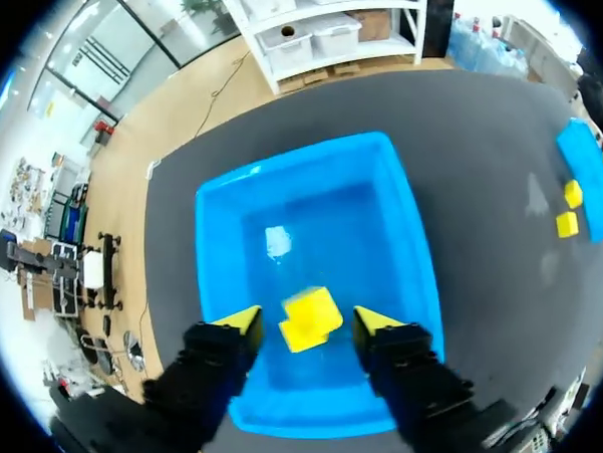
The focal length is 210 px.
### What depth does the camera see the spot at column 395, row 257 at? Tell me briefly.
Depth: 6.9 inches.

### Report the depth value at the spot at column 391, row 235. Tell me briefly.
Estimated at 7.0 inches.

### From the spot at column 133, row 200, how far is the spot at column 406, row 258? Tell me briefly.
Straight line: 80.4 inches.

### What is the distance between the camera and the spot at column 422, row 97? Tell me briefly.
I'd estimate 8.8 inches.

